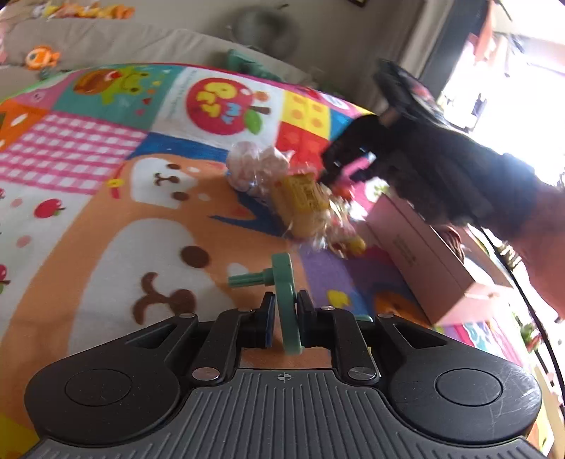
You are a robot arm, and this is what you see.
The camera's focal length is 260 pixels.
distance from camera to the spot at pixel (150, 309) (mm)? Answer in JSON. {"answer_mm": 134}
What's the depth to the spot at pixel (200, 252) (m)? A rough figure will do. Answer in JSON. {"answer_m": 0.19}
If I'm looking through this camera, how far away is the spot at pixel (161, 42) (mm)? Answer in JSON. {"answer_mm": 817}
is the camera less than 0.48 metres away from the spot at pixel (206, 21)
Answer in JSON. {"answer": false}
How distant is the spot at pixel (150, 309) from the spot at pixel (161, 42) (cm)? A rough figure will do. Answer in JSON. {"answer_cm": 118}
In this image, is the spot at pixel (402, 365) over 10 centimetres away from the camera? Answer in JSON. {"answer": false}
